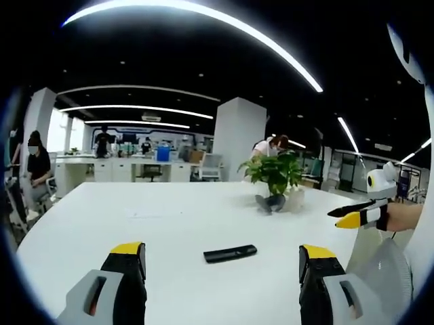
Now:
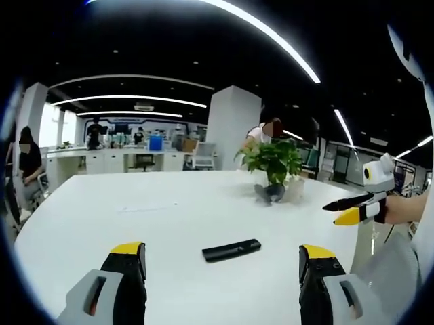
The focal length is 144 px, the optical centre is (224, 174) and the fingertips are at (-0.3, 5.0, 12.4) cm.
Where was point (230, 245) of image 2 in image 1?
[229, 249]
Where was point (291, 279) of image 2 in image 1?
[291, 281]
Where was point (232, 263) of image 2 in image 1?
[232, 265]
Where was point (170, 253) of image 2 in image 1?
[173, 255]
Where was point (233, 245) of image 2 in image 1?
[232, 249]
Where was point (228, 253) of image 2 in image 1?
[227, 256]
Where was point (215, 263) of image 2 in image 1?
[216, 265]
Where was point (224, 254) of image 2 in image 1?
[224, 257]
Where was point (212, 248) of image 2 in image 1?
[213, 251]
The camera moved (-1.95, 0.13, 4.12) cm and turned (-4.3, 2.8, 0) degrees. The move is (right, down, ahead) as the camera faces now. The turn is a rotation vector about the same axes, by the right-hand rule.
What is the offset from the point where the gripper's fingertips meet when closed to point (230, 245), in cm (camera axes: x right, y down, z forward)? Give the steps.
Match in image 1: (229, 249)
Lens distortion: small
Corrected for the turn = (229, 249) rotated by (4.3, -2.8, 0) degrees = (222, 236)
Parallax in y = 236 - 245 = -9 px, too small to triangulate
Depth by eye: about 32.5 cm
Right of the camera: about 1.5 cm
Down from the camera: about 17.7 cm
Offset = (right, down, depth) - fingertips = (1.5, 17.7, 32.5) - (-0.3, 5.0, 12.4) = (1.8, 12.7, 20.1) cm
Between the fingers? no
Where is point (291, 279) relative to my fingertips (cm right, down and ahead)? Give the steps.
Match in image 1: (291, 281)
Lens distortion: too large to triangulate
Depth by eye: about 22.3 cm
Right of the camera: about 14.6 cm
Down from the camera: about 22.8 cm
Offset = (right, down, depth) - fingertips = (14.6, 22.8, 22.3) - (-0.3, 5.0, 12.4) = (14.9, 17.8, 9.9) cm
Between the fingers? no
